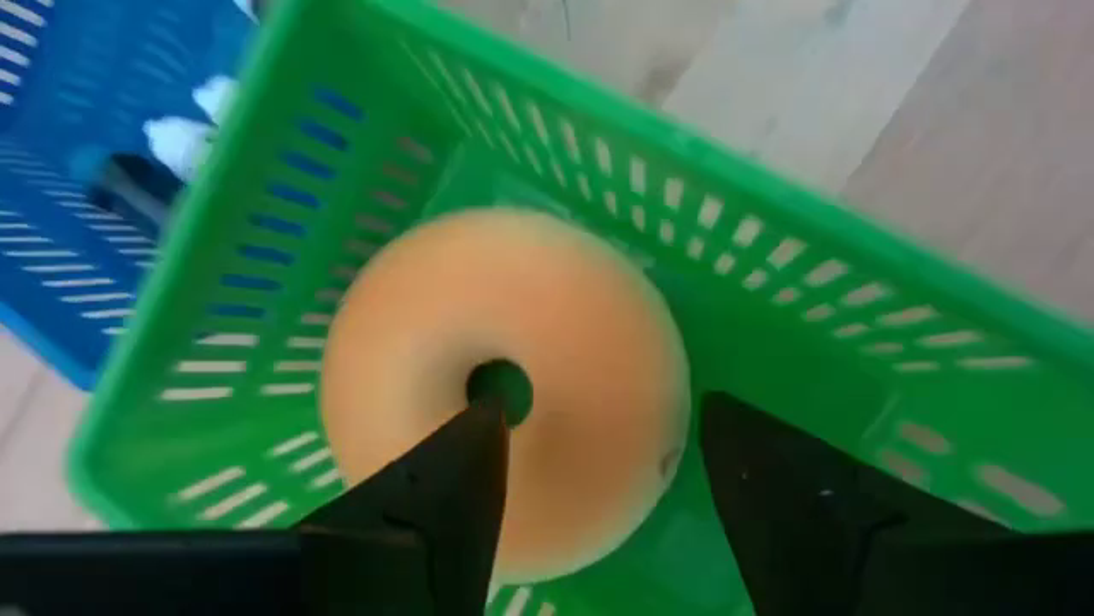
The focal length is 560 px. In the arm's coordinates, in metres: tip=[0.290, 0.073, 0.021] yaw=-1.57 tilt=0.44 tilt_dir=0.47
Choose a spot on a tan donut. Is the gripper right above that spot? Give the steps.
Tan donut: pixel (547, 310)
Where the gripper would land: (602, 410)
Error right in the image ≈ -0.010 m
Error up in the image ≈ 0.020 m
Image right, in the arm's axes = (cos(yaw), sin(yaw)) = (cos(-1.57), sin(-1.57)) = (0.001, -1.000)
Image up, in the arm's axes = (-sin(yaw), cos(yaw)) = (1.000, 0.001)
Move = error right × image right + error up × image up = -0.010 × (0.001, -1.000) + 0.020 × (1.000, 0.001) = (0.020, 0.010) m
New position = tip + move = (0.290, 0.073) + (0.020, 0.010) = (0.310, 0.083) m
Length of the move = √(0.020² + 0.010²) = 0.022 m
Lined up (within 0.02 m)? 0.022 ≥ 0.02, so no
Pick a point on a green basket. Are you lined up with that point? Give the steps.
Green basket: pixel (821, 291)
Where the gripper would land: (602, 410)
Error right in the image ≈ 0.041 m
Error up in the image ≈ 0.023 m
Image right, in the arm's axes = (cos(yaw), sin(yaw)) = (cos(-1.57), sin(-1.57)) = (0.001, -1.000)
Image up, in the arm's axes = (-sin(yaw), cos(yaw)) = (1.000, 0.001)
Move = error right × image right + error up × image up = 0.041 × (0.001, -1.000) + 0.023 × (1.000, 0.001) = (0.023, -0.041) m
New position = tip + move = (0.290, 0.073) + (0.023, -0.041) = (0.313, 0.032) m
Length of the move = √(0.023² + (-0.041)²) = 0.047 m
Lined up (within 0.02 m)? 0.047 ≥ 0.02, so no
